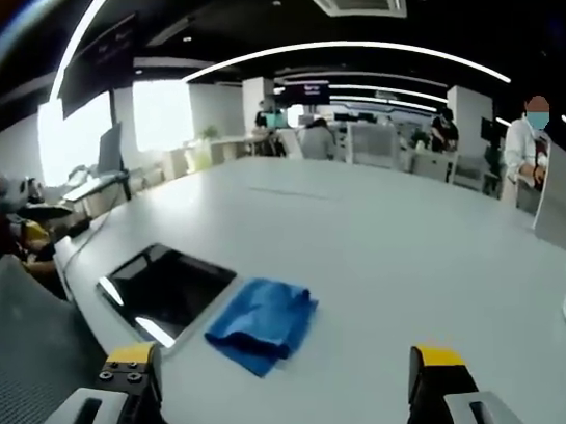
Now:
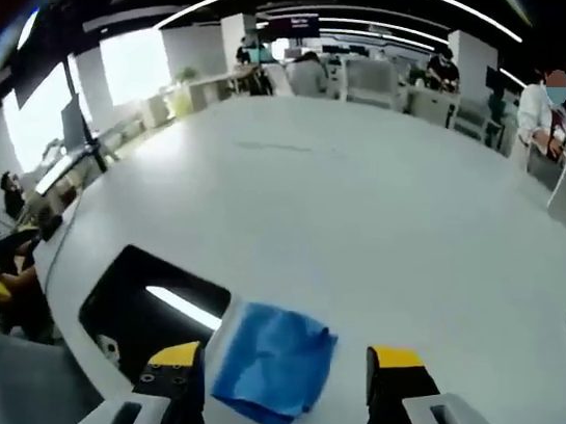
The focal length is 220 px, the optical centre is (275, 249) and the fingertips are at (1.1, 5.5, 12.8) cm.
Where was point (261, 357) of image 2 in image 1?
[254, 309]
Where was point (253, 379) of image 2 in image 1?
[245, 320]
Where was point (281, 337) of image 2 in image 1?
[271, 295]
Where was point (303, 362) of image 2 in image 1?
[287, 312]
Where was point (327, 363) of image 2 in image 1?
[308, 319]
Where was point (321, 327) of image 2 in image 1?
[302, 289]
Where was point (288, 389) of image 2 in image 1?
[272, 327]
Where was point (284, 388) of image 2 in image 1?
[269, 326]
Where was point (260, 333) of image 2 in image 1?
[255, 293]
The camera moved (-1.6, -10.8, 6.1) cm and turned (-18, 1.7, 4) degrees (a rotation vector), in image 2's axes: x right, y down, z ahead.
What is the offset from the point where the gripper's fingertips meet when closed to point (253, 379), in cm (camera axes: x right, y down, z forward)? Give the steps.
In image 1: (245, 320)
Lens distortion: too large to triangulate
Depth ≈ 16.5 cm
Right of the camera ≈ -1.9 cm
Down from the camera ≈ 11.2 cm
From the fingertips = (right, down, depth) - fingertips = (-1.9, 11.2, 16.5) - (1.1, 5.5, 12.8) = (-3.0, 5.7, 3.7) cm
Would the fingertips close on that exact spot? no
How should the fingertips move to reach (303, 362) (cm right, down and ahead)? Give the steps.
In image 1: (287, 312)
Lens distortion: too large to triangulate
Depth ≈ 17.6 cm
Right of the camera ≈ 2.5 cm
Down from the camera ≈ 10.0 cm
From the fingertips = (right, down, depth) - fingertips = (2.5, 10.0, 17.6) - (1.1, 5.5, 12.8) = (1.4, 4.5, 4.8) cm
Would the fingertips close on that exact spot? no
